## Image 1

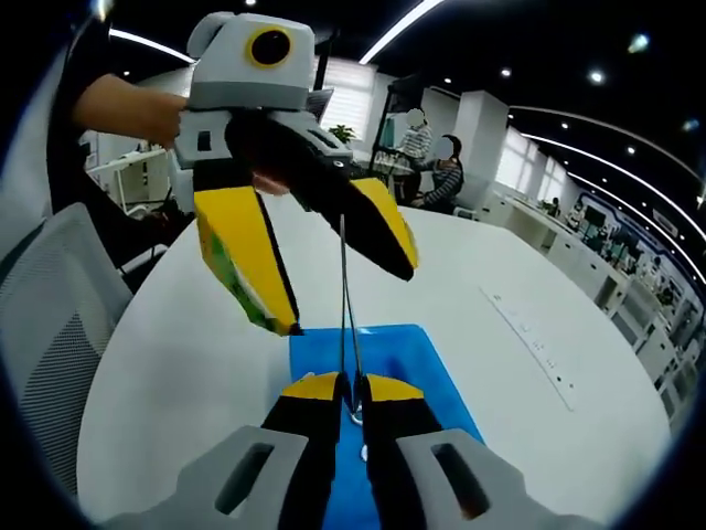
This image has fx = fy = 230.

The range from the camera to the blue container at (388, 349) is 21.7 centimeters.
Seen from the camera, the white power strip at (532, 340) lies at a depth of 29.2 centimeters.
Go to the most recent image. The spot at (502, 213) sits 261.5 centimeters from the camera.
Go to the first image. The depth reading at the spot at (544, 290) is 46.2 centimeters.
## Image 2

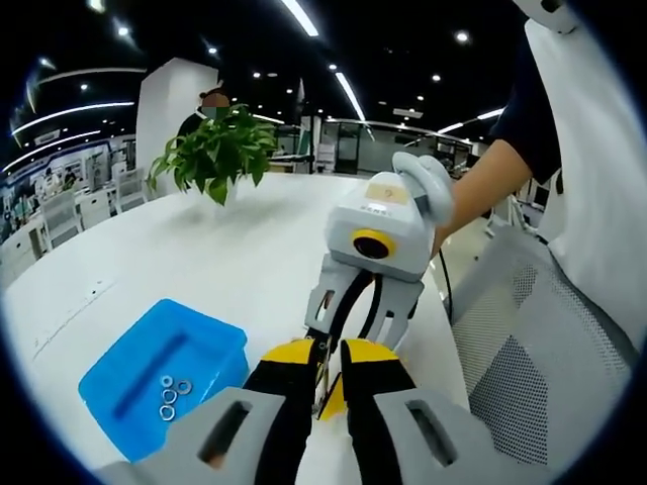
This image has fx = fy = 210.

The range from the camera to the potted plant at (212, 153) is 42.4 centimeters.
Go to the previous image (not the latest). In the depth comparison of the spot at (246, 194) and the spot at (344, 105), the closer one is the spot at (246, 194).
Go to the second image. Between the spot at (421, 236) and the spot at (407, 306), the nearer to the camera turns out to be the spot at (421, 236).
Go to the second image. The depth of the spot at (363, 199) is 12.0 centimeters.
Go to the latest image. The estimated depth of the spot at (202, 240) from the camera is 44.4 centimeters.
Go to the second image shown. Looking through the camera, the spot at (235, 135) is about 47.5 centimeters away.
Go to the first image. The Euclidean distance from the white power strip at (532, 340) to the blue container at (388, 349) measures 27.6 centimeters.
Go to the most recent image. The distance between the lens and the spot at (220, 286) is 30.6 centimeters.
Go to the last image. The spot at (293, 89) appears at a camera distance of 382.5 centimeters.
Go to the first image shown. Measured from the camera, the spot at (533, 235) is 258.5 centimeters away.
